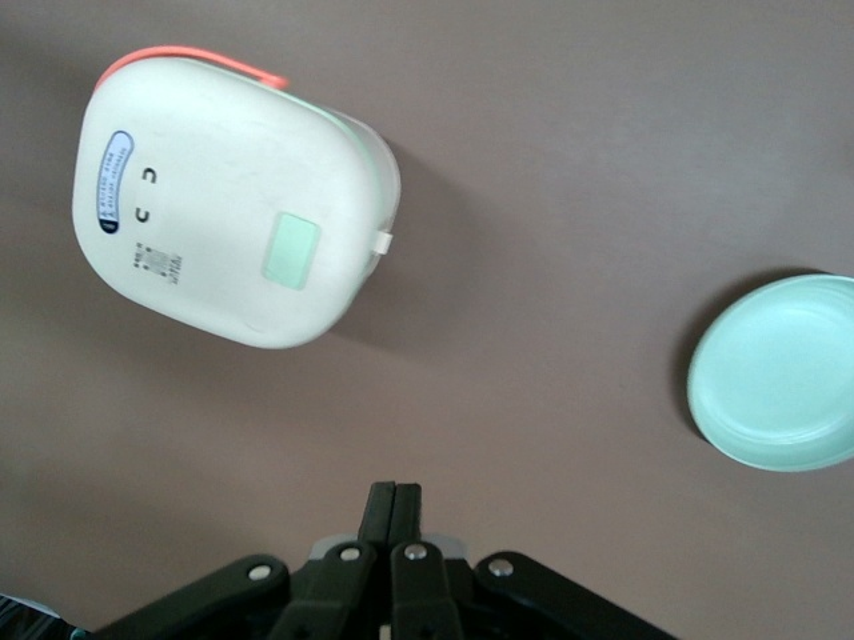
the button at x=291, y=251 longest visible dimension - 0.044 m
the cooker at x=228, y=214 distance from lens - 0.314 m
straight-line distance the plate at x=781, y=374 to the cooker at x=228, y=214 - 0.503 m
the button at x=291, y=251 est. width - 0.028 m
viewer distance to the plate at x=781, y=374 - 0.487 m
